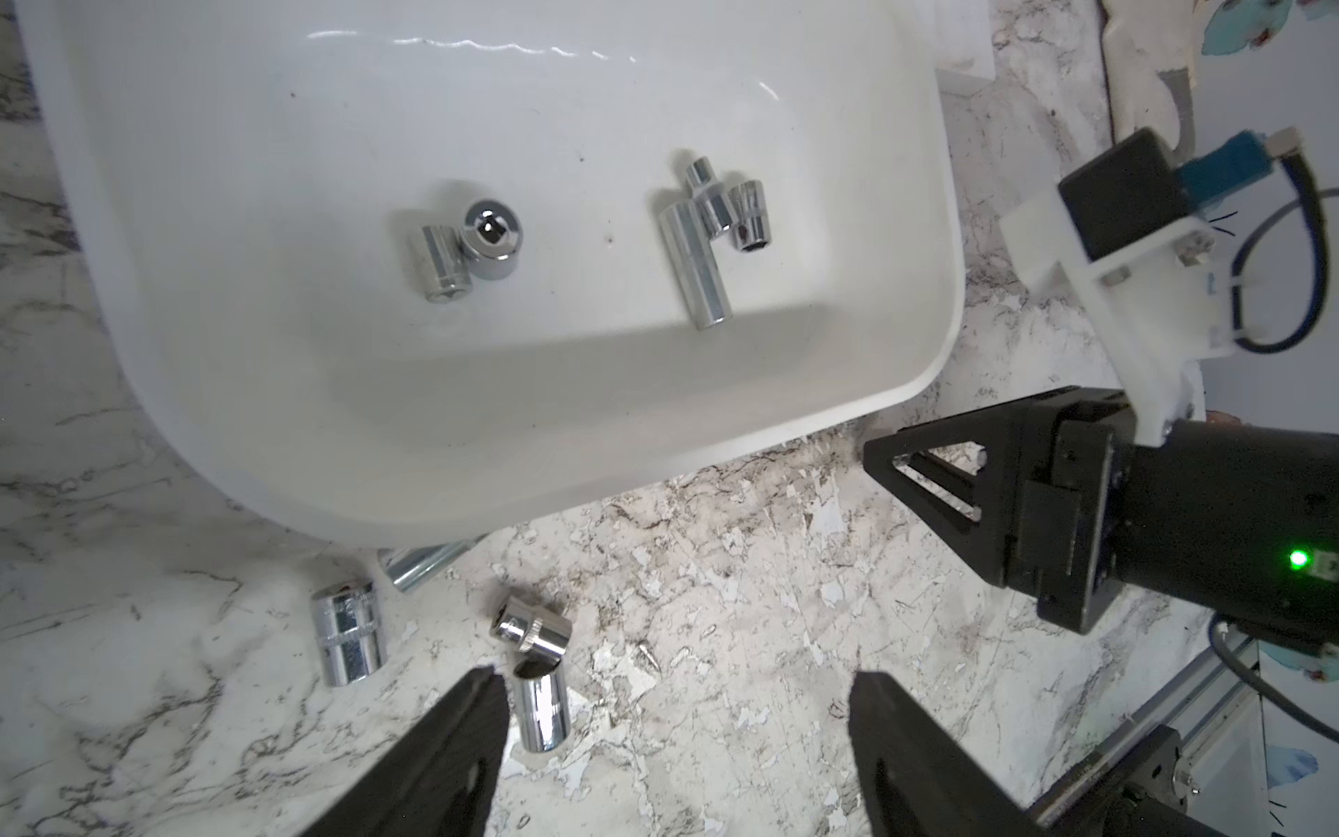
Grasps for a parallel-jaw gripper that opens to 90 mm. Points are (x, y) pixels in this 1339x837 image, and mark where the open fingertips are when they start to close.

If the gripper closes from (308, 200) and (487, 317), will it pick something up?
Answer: No

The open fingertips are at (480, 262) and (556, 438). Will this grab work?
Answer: No

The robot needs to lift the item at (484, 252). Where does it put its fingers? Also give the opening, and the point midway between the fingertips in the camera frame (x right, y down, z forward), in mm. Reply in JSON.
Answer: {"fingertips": [[439, 193], [496, 318]], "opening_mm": 43, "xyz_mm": [-72, -55, 164]}

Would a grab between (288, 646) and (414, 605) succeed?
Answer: Yes

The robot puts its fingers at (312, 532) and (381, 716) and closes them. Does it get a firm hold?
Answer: No

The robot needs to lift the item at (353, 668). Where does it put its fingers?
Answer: [[280, 645], [422, 606]]

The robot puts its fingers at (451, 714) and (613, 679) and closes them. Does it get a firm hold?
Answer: Yes

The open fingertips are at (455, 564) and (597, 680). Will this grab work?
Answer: No

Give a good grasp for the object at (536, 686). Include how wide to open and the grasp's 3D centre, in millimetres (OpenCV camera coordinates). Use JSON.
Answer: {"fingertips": [[478, 691], [601, 632]], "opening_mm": 47, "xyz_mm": [-50, 82, 176]}

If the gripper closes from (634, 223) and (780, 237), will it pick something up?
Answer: Yes

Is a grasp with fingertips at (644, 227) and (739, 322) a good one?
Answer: No

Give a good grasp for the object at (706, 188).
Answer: [[655, 294], [765, 186]]

